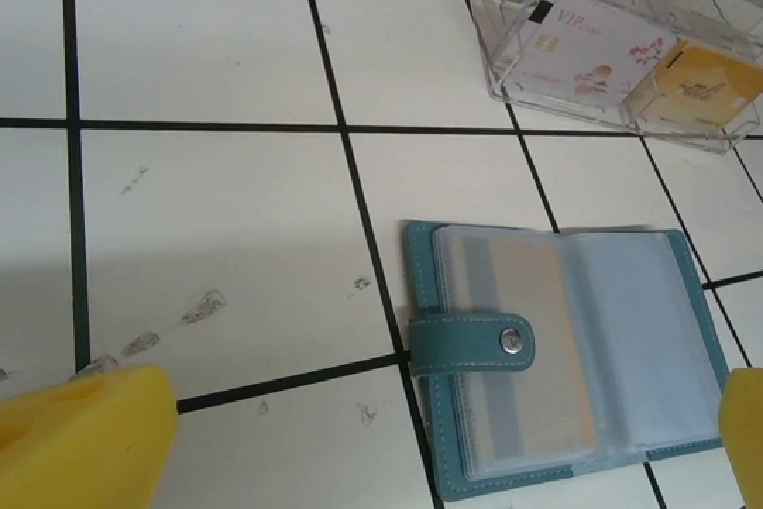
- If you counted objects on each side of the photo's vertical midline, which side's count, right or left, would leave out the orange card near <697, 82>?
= left
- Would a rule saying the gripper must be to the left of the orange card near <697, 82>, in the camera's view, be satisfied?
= yes
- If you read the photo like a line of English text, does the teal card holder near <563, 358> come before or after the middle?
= after
